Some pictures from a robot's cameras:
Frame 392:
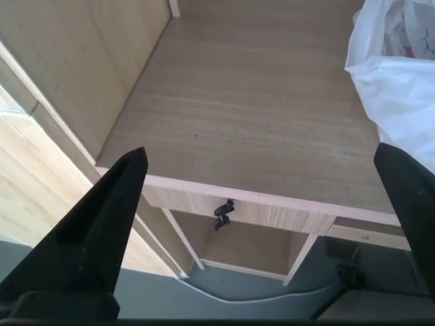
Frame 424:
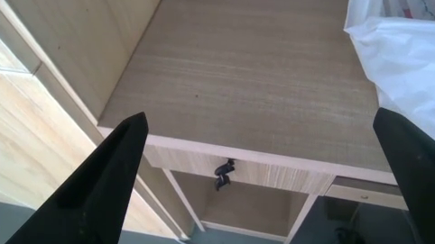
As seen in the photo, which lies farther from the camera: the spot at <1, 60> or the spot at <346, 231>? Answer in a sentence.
Of the spot at <1, 60> and the spot at <346, 231>, the more distant from the viewpoint is the spot at <346, 231>.
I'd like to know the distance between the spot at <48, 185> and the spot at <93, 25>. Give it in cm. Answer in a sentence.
The straight-line distance between the spot at <48, 185> and the spot at <93, 25> is 38.3 cm.
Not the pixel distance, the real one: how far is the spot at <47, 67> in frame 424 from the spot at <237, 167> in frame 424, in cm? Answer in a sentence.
The spot at <237, 167> in frame 424 lies at a distance from the spot at <47, 67> in frame 424 of about 25.4 cm.
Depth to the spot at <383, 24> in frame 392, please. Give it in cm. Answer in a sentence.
In camera coordinates, the spot at <383, 24> in frame 392 has a depth of 34.3 cm.
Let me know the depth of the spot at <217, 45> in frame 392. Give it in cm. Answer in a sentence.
From where the picture was taken, the spot at <217, 45> in frame 392 is about 47.7 cm away.
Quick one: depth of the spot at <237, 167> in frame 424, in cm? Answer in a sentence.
Along the camera's viewing axis, the spot at <237, 167> in frame 424 is 41.3 cm out.
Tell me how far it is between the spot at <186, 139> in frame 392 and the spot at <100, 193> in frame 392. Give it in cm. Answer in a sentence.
The distance of the spot at <186, 139> in frame 392 from the spot at <100, 193> in frame 392 is about 28.3 cm.
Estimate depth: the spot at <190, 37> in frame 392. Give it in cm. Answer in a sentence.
Measured from the camera, the spot at <190, 37> in frame 392 is 49.3 cm away.
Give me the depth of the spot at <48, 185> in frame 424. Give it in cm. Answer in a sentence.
Along the camera's viewing axis, the spot at <48, 185> in frame 424 is 58.3 cm out.
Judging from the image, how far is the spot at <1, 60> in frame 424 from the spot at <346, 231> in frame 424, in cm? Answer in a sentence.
A string stretched from the spot at <1, 60> in frame 424 to the spot at <346, 231> in frame 424 would measure 93.7 cm.
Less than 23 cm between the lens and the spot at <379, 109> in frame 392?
no
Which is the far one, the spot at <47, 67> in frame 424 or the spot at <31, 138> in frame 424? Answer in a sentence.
From the camera's viewpoint, the farther of the spot at <47, 67> in frame 424 and the spot at <31, 138> in frame 424 is the spot at <31, 138> in frame 424.
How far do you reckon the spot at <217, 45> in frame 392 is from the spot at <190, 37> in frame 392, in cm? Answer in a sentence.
The distance from the spot at <217, 45> in frame 392 to the spot at <190, 37> in frame 392 is 4.9 cm.
